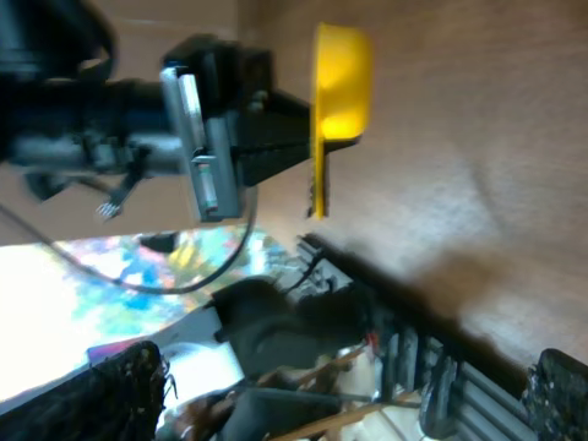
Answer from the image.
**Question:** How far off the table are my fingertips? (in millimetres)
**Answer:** 189 millimeters

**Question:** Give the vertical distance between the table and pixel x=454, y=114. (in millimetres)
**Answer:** 0 millimeters

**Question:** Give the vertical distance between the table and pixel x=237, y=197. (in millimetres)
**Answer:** 175 millimeters

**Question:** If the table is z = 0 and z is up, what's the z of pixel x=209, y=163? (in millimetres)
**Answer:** 190 millimeters

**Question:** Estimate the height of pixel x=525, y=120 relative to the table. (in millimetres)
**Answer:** 0 millimeters

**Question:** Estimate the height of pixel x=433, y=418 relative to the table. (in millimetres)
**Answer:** 35 millimeters

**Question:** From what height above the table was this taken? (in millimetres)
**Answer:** 230 millimeters

